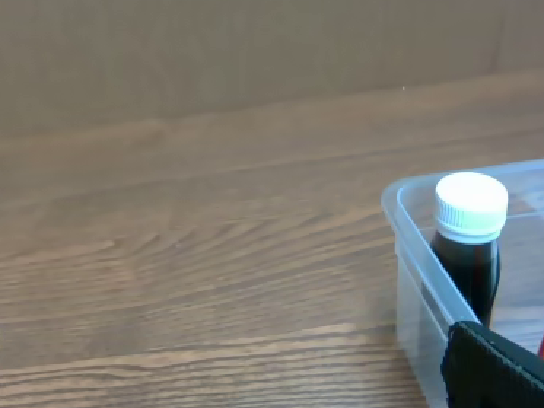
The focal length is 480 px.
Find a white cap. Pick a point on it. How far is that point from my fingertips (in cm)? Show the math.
Where the fingertips would meet: at (213, 339), depth ~ 9.5 cm
White cap: at (470, 191), depth ~ 21.2 cm
Forward = object depth - fingertip depth = 21.2 - 9.5 = 11.7 cm
Right of the fingertips ~ 11.4 cm
Down from the fingertips ~ -2.5 cm
Distance = sqrt(forward**2 + right**2 + down**2) = sqrt(11.7**2 + 11.4**2 + (-2.5)**2) = 16.5 cm
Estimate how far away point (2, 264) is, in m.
0.40
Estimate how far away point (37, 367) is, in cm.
30.0
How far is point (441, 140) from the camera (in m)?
0.48
